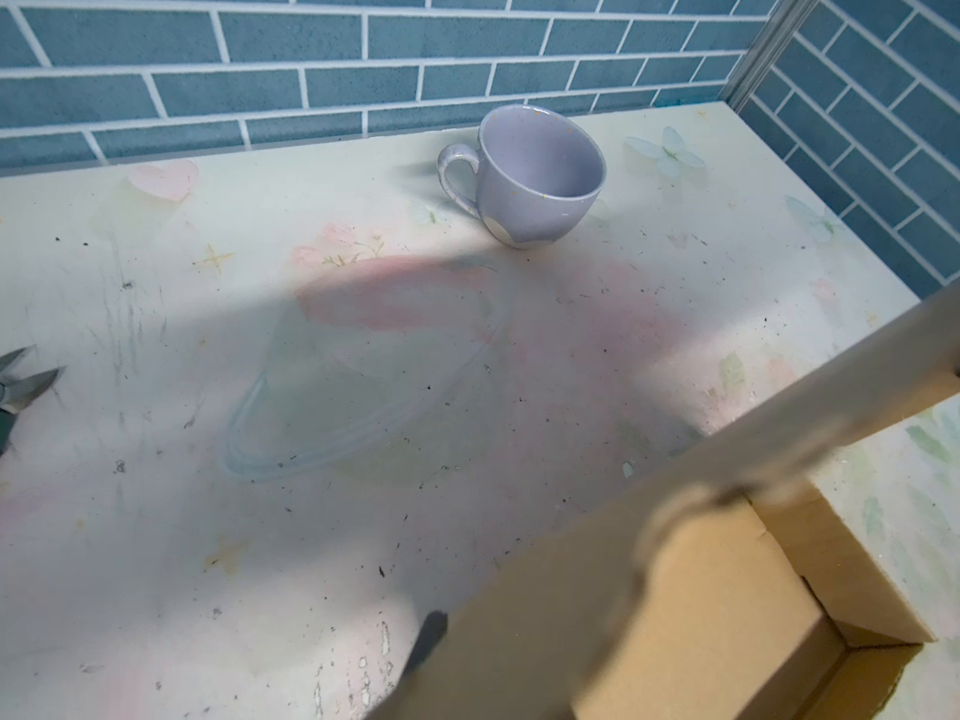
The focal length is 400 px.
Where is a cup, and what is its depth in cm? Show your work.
Position in the image: (538, 161)
Edge pixels: (482, 219), (568, 119)
Apparent size = √((568 − 482)² + (219 − 119)²) = 132 px
Real size ≈ 12.2 cm
Distance from the camera = focal length × real size / apparent size = 400 × 12.2 / 132 = 37.0 cm
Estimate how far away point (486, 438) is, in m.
0.306
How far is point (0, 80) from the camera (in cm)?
28.9
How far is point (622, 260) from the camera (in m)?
0.429
